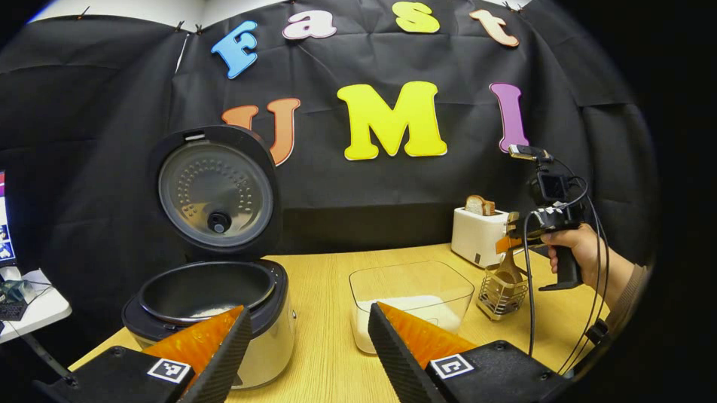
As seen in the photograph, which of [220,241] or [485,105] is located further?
[485,105]

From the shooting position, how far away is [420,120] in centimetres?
72.4

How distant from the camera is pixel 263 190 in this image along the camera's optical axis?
32.7 centimetres

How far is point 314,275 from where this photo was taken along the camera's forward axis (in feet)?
2.036

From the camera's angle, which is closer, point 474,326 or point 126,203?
point 474,326

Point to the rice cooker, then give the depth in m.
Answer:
[212, 309], 0.289 m

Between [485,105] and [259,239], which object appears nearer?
[259,239]

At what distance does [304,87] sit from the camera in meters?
0.758

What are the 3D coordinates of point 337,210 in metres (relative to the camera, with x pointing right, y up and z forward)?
(-0.070, -0.034, 0.786)

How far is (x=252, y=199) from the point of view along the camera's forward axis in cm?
33.2

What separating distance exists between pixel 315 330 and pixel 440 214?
0.587 m

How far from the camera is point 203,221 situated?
1.055 ft

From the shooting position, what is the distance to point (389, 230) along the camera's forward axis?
808 millimetres

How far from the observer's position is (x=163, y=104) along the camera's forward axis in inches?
27.18

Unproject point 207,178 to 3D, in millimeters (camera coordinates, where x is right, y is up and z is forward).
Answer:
(-222, 41, 303)

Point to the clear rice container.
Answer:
(411, 297)

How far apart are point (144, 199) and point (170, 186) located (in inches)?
25.61

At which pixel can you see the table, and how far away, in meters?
(321, 388), 0.217 meters

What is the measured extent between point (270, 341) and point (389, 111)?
2.490ft

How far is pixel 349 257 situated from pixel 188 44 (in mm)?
1360

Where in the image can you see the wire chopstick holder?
[500,296]
